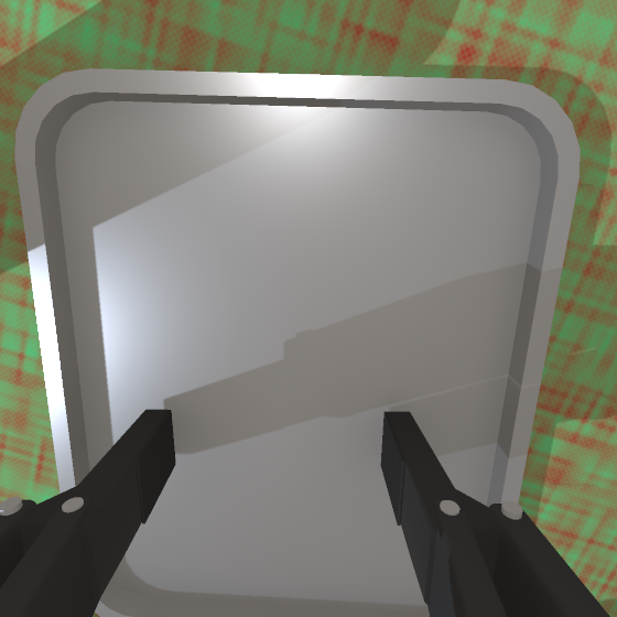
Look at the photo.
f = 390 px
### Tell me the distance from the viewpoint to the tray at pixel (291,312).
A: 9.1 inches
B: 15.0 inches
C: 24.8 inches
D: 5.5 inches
D

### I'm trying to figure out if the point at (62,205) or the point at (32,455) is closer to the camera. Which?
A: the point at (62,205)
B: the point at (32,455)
A

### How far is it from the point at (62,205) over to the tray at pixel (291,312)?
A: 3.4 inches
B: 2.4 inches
A

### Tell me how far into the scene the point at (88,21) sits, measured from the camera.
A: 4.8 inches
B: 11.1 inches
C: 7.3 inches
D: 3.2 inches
A

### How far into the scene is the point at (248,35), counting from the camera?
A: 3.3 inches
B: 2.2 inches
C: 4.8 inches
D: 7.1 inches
C

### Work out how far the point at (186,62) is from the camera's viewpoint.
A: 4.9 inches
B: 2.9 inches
A

